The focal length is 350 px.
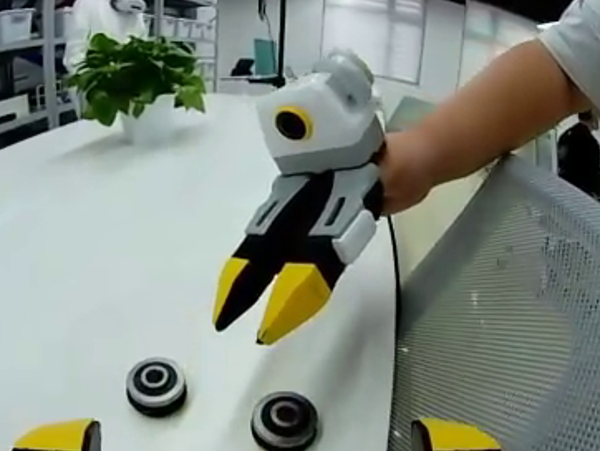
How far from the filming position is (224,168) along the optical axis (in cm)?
66.6

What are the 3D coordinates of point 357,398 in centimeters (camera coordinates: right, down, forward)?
(4.4, 12.6, 23.3)

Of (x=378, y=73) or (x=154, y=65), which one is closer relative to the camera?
(x=154, y=65)

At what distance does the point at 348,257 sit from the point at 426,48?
571.9cm

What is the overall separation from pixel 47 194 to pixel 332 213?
1.826ft

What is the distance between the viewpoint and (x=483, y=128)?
0.912 feet

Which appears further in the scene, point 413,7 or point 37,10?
point 413,7

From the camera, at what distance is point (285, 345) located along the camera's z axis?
0.906ft

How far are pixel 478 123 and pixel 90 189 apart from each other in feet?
1.92

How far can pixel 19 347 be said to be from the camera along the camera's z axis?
218mm

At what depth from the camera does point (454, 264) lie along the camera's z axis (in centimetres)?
31.9

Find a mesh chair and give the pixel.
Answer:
(544, 360)

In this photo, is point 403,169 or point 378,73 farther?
point 378,73

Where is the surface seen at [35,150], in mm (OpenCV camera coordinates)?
(-756, -246, 794)

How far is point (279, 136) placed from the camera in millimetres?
239

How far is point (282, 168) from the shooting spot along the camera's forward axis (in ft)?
0.87

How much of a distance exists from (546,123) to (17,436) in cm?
51.0

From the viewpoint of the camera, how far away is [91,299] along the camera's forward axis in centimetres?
29.1
